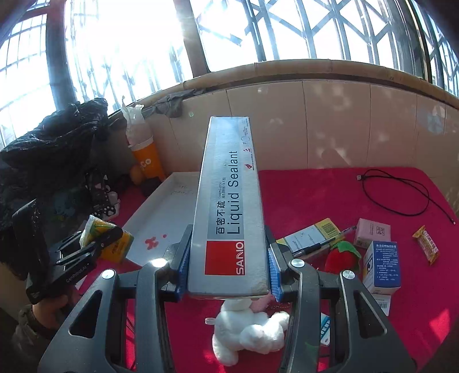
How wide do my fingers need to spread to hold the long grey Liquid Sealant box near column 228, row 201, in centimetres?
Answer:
4 centimetres
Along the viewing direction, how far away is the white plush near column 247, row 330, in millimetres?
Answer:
147 millimetres
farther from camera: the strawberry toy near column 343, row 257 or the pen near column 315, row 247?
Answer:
the pen
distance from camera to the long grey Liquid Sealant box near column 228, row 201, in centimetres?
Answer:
11 centimetres
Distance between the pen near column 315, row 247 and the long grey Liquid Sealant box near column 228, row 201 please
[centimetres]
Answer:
21 centimetres
